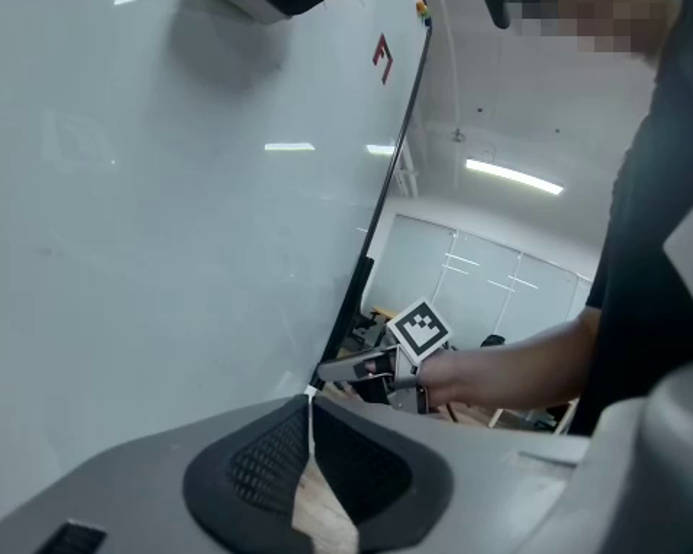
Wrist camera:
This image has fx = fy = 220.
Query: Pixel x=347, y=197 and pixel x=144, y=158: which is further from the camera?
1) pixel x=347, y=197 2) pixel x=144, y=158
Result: 1) pixel x=347, y=197
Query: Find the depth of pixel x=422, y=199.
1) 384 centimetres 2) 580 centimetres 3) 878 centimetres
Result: 1) 384 centimetres
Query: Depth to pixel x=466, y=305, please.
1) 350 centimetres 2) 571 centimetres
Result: 1) 350 centimetres
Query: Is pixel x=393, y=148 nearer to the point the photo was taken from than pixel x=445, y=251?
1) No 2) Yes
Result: 2) Yes
